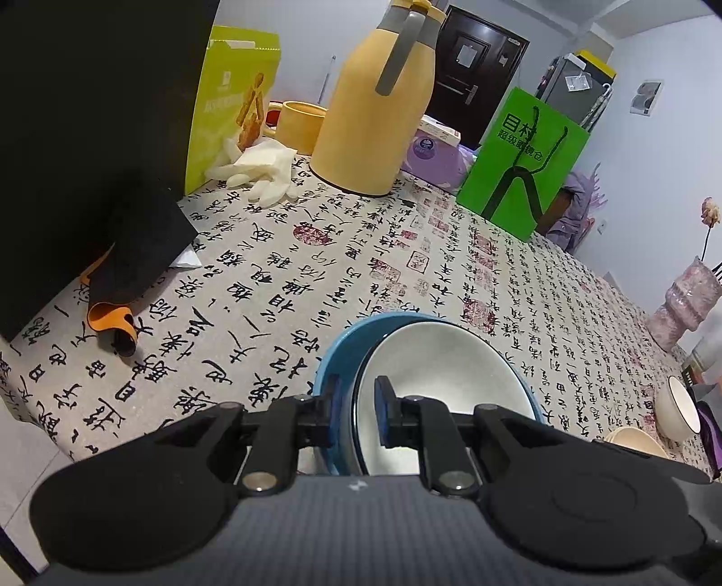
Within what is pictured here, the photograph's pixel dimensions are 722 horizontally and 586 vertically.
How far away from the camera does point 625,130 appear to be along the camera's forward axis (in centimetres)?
169.1

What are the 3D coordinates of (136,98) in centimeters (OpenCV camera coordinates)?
(-18.1, -16.3, 19.1)

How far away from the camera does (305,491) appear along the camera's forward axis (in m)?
0.057

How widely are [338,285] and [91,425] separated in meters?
0.254

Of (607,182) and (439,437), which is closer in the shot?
(439,437)

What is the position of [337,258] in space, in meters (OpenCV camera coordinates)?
(-0.023, -0.044, 0.362)

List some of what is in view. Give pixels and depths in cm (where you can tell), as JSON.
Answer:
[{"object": "white bowl", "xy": [677, 408]}, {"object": "yellow thermos jug", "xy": [378, 103], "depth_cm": 40.8}, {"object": "snack box", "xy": [229, 103], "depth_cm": 34.5}, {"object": "blue bowl", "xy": [335, 356], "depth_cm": 17.5}, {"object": "black bag", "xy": [90, 135], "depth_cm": 16.6}, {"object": "calligraphy tablecloth", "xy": [361, 252], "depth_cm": 39.1}]

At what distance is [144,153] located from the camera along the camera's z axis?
0.787ft

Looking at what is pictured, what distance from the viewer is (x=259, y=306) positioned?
0.278 m

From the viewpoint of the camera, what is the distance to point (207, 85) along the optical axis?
0.280 meters

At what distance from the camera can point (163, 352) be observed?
0.213m

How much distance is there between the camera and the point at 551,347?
0.394 metres

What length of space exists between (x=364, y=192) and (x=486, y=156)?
280mm

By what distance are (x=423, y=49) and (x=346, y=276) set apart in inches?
13.52

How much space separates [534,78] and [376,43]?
15.701 ft

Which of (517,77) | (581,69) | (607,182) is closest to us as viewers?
(607,182)

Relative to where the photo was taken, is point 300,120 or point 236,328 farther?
point 300,120

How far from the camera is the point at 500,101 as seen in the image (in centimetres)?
387.5
